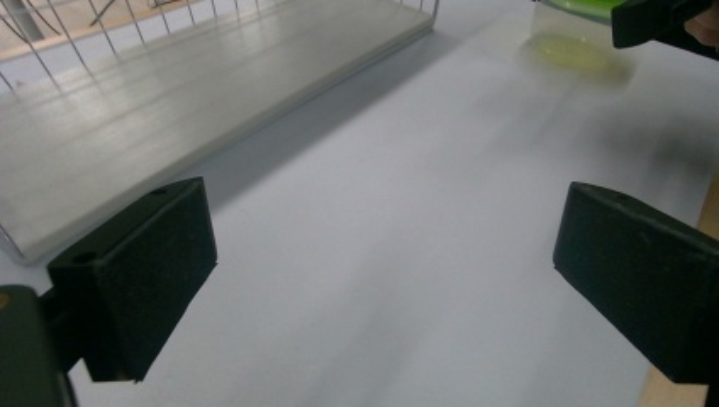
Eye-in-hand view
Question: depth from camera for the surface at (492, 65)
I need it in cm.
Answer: 35.9

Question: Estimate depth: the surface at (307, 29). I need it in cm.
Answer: 35.5

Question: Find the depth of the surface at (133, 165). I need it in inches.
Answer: 8.9

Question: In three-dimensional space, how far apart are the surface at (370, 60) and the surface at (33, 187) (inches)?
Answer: 10.4

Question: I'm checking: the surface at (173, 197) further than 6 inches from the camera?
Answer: nope

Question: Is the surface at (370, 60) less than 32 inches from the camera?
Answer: yep

